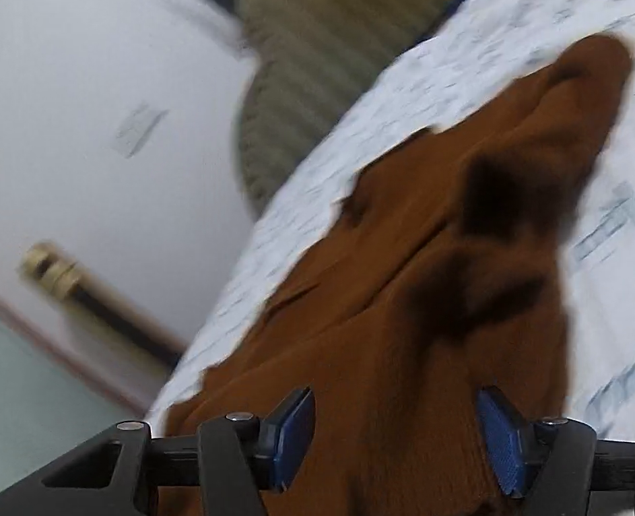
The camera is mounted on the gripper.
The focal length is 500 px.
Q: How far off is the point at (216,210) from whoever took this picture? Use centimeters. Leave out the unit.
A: 154.6
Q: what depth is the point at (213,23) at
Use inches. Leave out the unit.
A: 57.9
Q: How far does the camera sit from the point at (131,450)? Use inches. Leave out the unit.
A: 3.2
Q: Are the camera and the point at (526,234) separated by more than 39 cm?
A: nope
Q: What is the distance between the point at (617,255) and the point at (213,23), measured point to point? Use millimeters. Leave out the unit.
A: 1592
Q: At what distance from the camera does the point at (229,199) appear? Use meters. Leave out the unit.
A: 1.544
